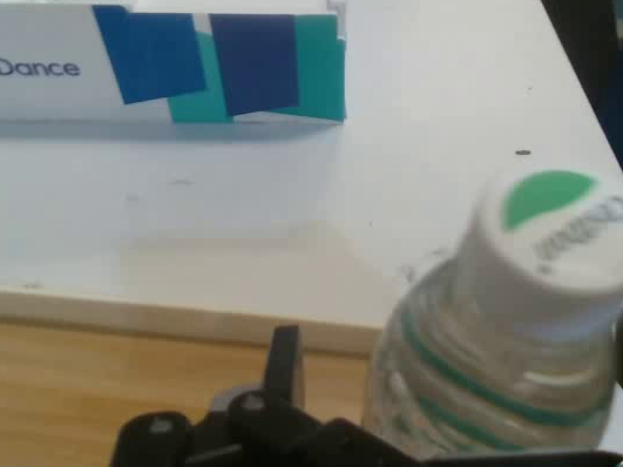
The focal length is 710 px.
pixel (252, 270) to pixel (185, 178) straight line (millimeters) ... 70
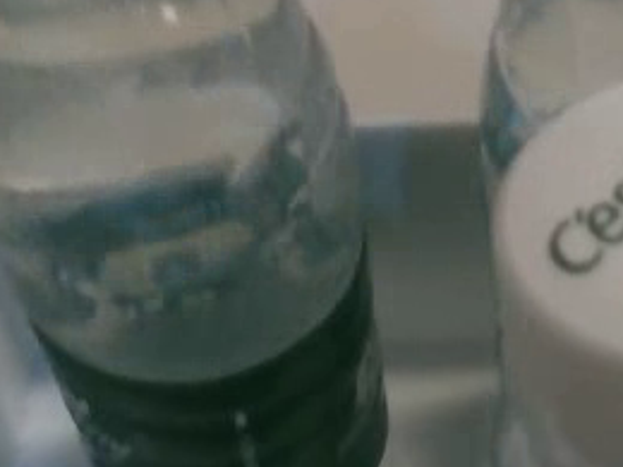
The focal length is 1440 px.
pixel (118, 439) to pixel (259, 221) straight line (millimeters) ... 55
